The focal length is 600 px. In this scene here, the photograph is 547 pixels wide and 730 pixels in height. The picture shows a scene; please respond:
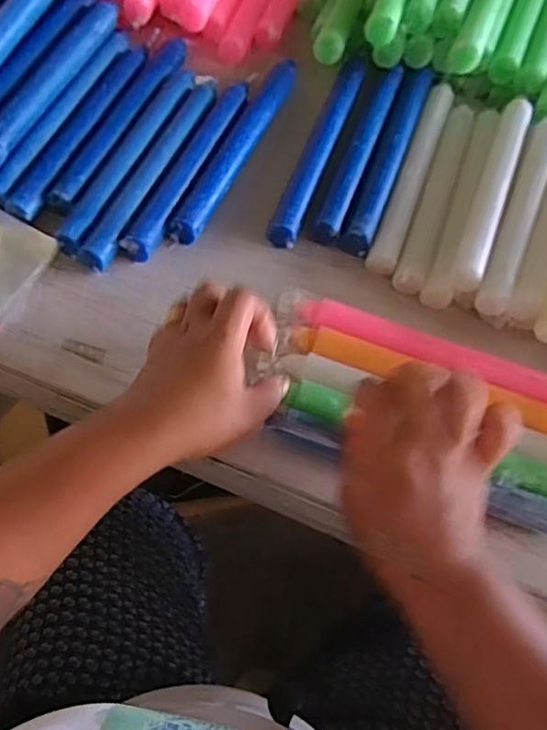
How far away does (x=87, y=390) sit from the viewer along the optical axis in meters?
0.419

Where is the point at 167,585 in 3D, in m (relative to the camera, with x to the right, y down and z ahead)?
(-0.099, 0.209, 0.526)

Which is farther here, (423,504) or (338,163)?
(338,163)

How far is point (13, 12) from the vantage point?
0.507 meters

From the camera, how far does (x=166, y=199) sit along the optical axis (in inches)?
19.10

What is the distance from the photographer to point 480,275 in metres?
0.469

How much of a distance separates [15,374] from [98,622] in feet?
0.720

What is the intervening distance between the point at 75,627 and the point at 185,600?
11.2cm

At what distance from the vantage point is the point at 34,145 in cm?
48.6

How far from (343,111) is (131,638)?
0.471 m

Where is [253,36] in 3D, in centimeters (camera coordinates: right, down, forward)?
(-2.6, -26.9, 60.6)

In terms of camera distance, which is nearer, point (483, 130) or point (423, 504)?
point (423, 504)

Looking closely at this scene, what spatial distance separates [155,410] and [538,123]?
0.419 m

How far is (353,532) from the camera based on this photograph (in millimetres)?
353

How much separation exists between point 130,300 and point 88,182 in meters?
0.099

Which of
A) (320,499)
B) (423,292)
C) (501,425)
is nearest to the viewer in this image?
(501,425)

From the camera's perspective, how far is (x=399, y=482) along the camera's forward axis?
339 millimetres

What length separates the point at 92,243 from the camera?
0.451m

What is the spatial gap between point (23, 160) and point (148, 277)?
0.130 m

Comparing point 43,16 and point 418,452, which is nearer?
point 418,452

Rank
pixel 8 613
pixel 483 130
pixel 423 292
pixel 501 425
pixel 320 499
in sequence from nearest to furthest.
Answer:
pixel 8 613 < pixel 501 425 < pixel 320 499 < pixel 423 292 < pixel 483 130

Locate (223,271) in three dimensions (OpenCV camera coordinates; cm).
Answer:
(-4.2, -6.4, 48.4)

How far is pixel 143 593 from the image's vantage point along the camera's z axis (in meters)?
0.503
